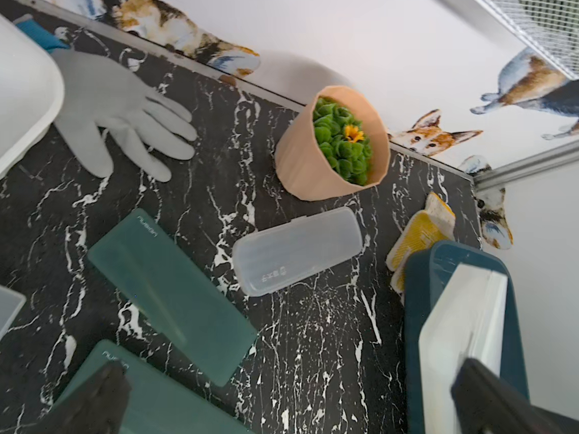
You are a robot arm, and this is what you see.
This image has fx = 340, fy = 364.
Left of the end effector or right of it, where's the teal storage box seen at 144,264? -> left
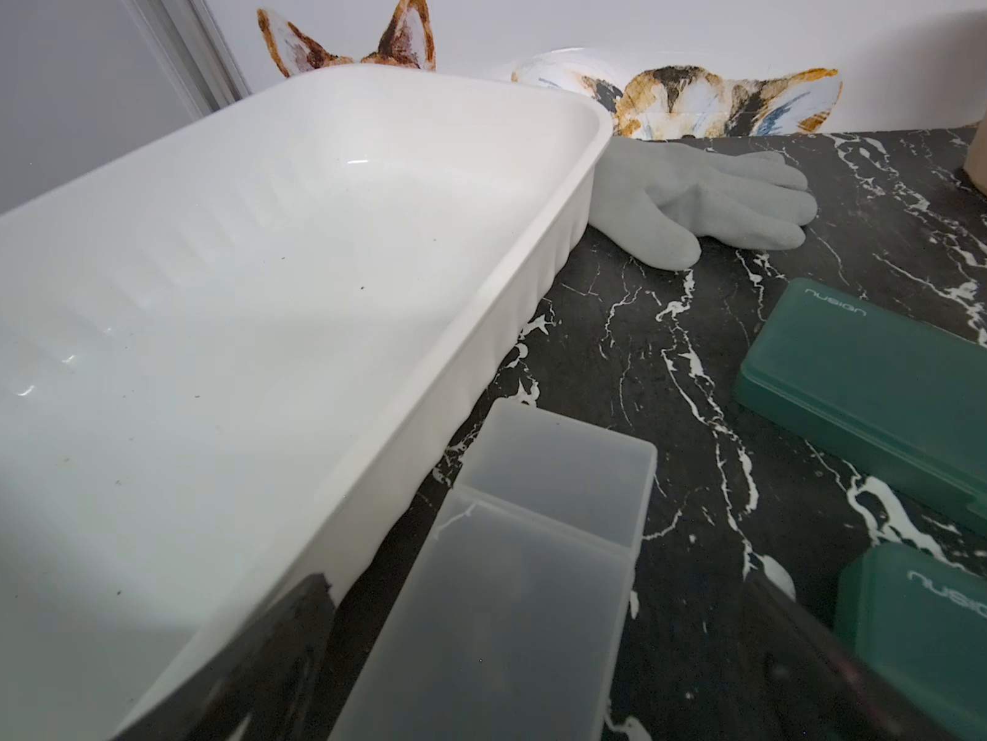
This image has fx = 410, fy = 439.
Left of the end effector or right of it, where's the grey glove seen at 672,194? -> right
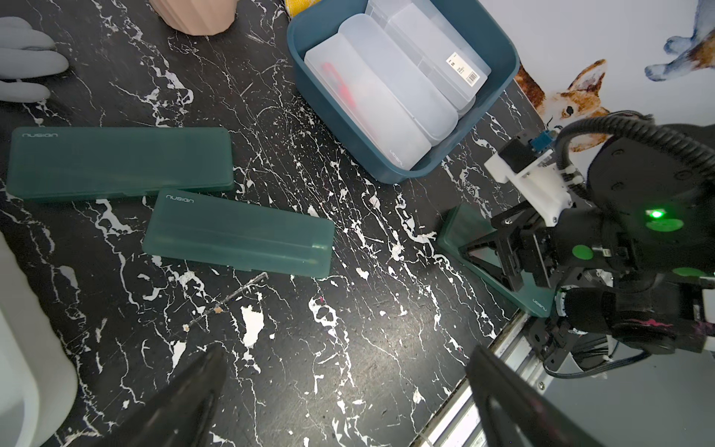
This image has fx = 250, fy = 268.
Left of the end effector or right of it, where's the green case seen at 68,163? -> left
